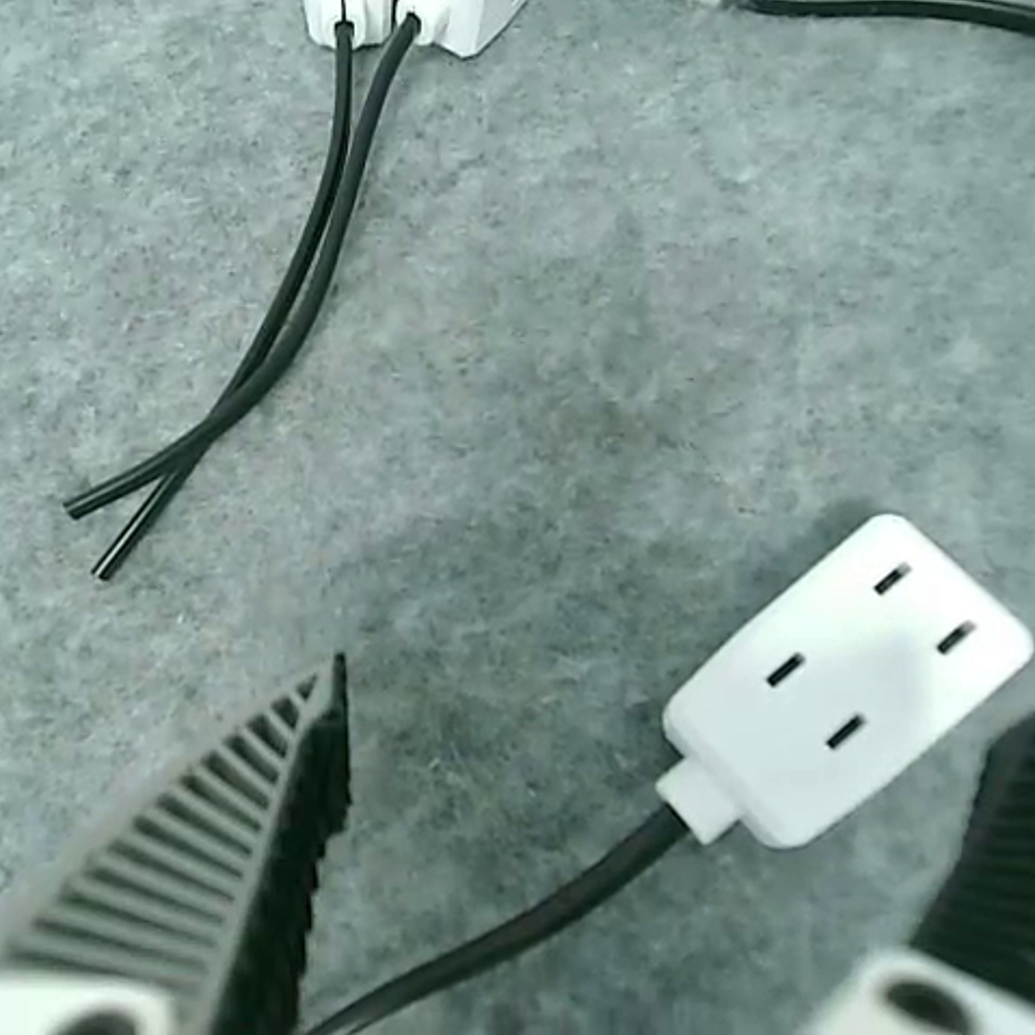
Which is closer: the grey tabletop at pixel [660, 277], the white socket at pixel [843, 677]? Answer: the white socket
